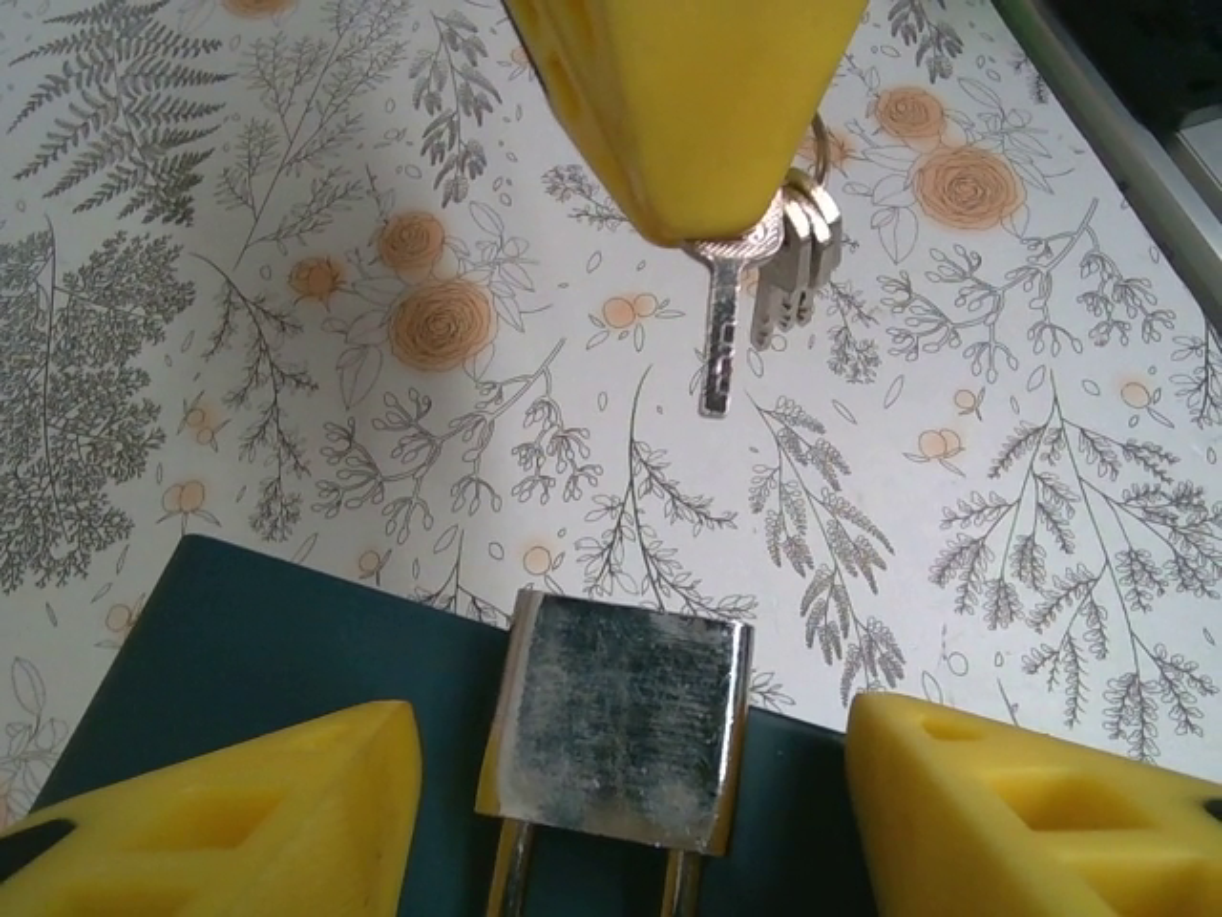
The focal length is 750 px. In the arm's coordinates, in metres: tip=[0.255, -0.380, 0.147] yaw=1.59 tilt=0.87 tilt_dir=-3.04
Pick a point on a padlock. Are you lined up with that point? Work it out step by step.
Padlock: at (615, 738)
Going straight down, the gripper lands at: (631, 732)
Error right in the picture: about -0.001 m
Error up in the picture: about -0.001 m
Picture right, in the arm's axes = (cos(yaw), sin(yaw)) = (cos(1.59), sin(1.59)) = (-0.019, 1.000)
Picture up, in the arm's axes = (-sin(yaw), cos(yaw)) = (-1.000, -0.019)
Move = error right * picture right + error up * picture up = -0.001 * (-0.019, 1.000) + (-0.001) * (-1.000, -0.019) = (0.001, -0.001) m
New position = tip + move = (0.255, -0.380) + (0.001, -0.001) = (0.256, -0.381) m
Distance to move = sqrt(0.001^2 + (-0.001)^2) = 0.001 m
Lined up (within 0.02 m)? 0.001 < 0.02, so yes
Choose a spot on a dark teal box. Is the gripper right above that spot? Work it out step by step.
Dark teal box: at (249, 640)
Going straight down, the gripper lands at: (631, 732)
Error right in the picture: about -0.055 m
Error up in the picture: about 0.013 m
Picture right, in the arm's axes = (cos(yaw), sin(yaw)) = (cos(1.59), sin(1.59)) = (-0.019, 1.000)
Picture up, in the arm's axes = (-sin(yaw), cos(yaw)) = (-1.000, -0.019)
Move = error right * picture right + error up * picture up = -0.055 * (-0.019, 1.000) + 0.013 * (-1.000, -0.019) = (-0.012, -0.055) m
New position = tip + move = (0.255, -0.380) + (-0.012, -0.055) = (0.243, -0.435) m
Distance to move = sqrt((-0.012)^2 + (-0.055)^2) = 0.056 m
Lined up (within 0.02 m)? 0.056 >= 0.02, so no
